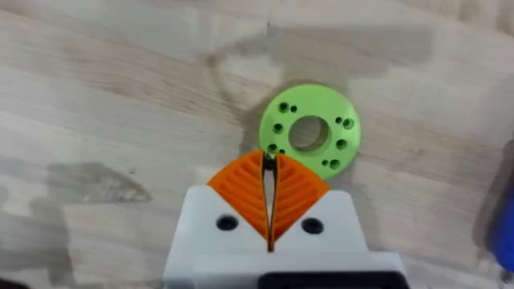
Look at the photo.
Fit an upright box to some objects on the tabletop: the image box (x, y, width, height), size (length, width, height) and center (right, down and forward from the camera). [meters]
green ring with holes: [259, 84, 102, 95], [0.089, 0.073, 0.021], [0.049, -0.015, 0.262] m

